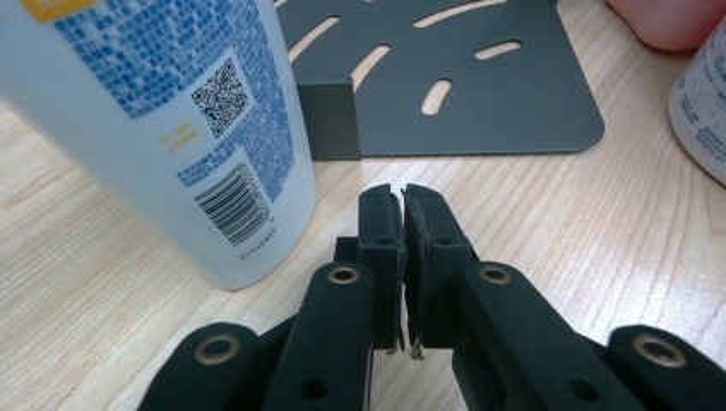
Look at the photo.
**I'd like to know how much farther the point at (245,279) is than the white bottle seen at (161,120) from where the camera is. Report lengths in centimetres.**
5.4

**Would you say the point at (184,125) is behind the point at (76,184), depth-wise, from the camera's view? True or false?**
false

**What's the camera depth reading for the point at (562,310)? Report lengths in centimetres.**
11.7

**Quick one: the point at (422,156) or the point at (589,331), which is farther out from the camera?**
point at (422,156)

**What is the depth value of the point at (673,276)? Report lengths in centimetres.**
12.0

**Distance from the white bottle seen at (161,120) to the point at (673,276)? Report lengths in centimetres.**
15.2

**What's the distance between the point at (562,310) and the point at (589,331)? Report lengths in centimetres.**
0.9

